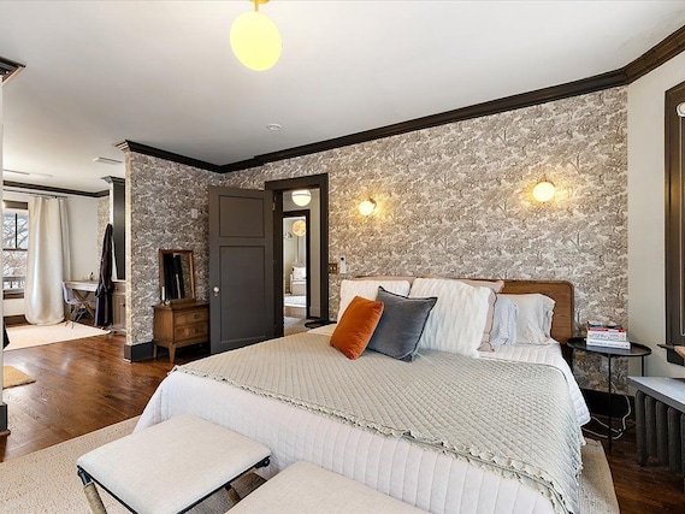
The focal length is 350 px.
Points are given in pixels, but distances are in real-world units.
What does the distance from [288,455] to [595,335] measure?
2277 millimetres

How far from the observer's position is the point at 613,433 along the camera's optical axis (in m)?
2.44

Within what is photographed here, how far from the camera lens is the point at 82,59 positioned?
98.2 inches

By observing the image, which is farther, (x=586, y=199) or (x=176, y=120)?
(x=176, y=120)

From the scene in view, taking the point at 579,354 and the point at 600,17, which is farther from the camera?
the point at 579,354

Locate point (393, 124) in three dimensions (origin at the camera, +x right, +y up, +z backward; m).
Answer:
(0.54, 1.39, -3.68)

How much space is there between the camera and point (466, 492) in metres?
1.08

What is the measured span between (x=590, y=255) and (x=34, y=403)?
15.9 feet

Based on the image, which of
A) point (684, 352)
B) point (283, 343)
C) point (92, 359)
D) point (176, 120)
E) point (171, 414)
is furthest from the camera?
point (92, 359)

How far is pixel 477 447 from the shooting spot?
3.74 ft

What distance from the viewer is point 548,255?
113 inches

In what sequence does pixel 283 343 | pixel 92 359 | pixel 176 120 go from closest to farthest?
pixel 283 343 < pixel 176 120 < pixel 92 359

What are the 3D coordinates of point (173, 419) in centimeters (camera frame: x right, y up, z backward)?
(-78, -76, -167)

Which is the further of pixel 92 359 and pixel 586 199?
pixel 92 359

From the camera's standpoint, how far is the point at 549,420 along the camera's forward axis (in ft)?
4.33

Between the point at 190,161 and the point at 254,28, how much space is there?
3871mm

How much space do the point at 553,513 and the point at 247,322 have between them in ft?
13.7

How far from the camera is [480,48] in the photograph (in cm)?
231

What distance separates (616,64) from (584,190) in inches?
35.7

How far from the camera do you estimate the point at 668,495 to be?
1800mm

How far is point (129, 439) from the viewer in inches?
58.8

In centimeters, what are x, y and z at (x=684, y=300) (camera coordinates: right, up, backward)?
(215, -27, -213)

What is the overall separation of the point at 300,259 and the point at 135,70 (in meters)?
8.70
